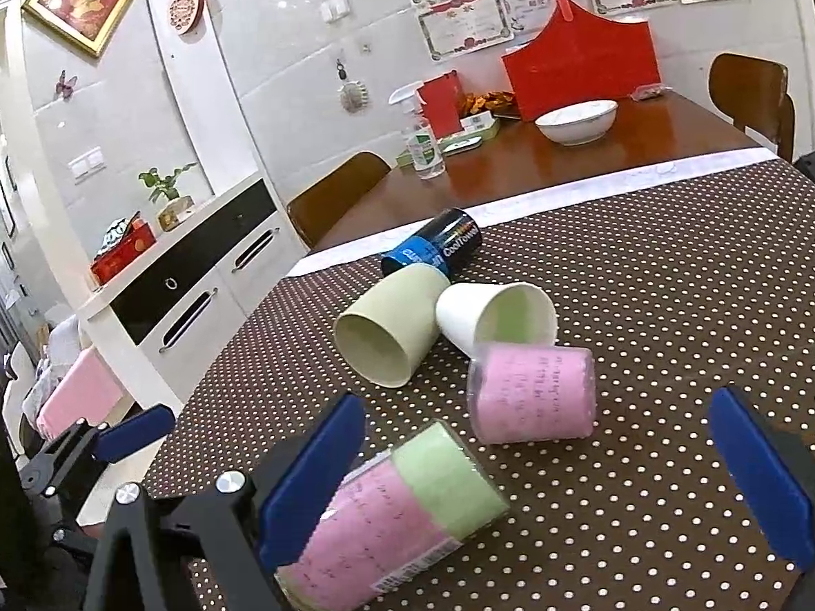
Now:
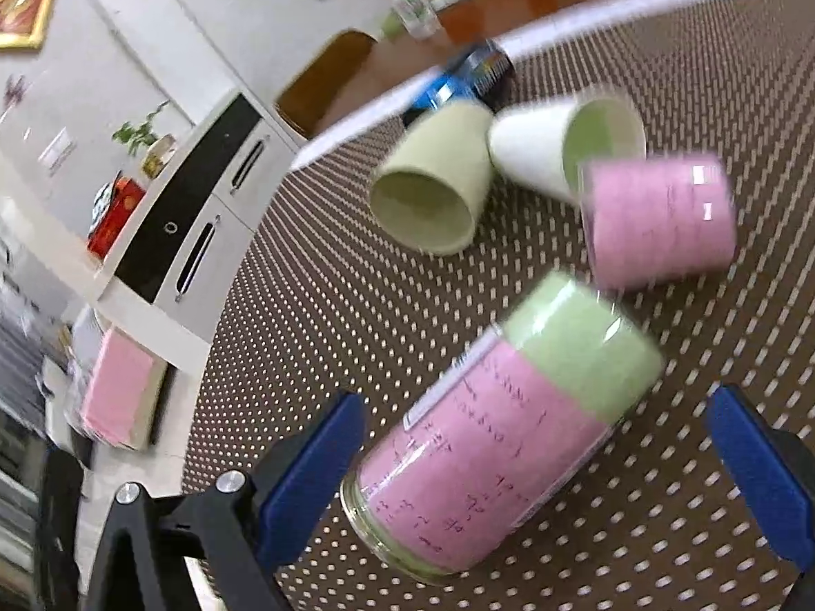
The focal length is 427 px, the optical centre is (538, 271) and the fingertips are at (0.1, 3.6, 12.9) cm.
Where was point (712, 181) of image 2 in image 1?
[576, 370]
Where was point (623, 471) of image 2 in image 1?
[470, 576]
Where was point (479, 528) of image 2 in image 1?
[347, 581]
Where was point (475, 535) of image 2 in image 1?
[344, 585]
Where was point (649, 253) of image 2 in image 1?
[519, 421]
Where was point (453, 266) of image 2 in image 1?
[391, 398]
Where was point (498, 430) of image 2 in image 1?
[370, 517]
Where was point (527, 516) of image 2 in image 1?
[388, 585]
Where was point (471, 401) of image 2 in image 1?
[357, 493]
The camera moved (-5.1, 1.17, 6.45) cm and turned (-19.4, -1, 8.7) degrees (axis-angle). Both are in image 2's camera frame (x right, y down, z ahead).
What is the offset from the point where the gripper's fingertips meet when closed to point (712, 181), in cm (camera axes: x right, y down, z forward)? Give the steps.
In image 1: (576, 370)
Lens distortion: too large to triangulate
Depth by eye ≈ 17.7 cm
Right of the camera ≈ 7.8 cm
Down from the camera ≈ -4.1 cm
Offset = (right, down, depth) - fingertips = (7.8, -4.1, 17.7) - (0.1, 3.6, 12.9) = (7.7, -7.7, 4.8) cm
Between the fingers? no
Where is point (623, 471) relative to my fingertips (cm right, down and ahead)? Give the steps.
In image 1: (470, 576)
Lens distortion: too large to triangulate
Depth by eye ≈ 17.3 cm
Right of the camera ≈ 3.8 cm
Down from the camera ≈ 8.9 cm
Offset = (right, down, depth) - fingertips = (3.8, 8.9, 17.3) - (0.1, 3.6, 12.9) = (3.7, 5.3, 4.4) cm
Between the fingers? no
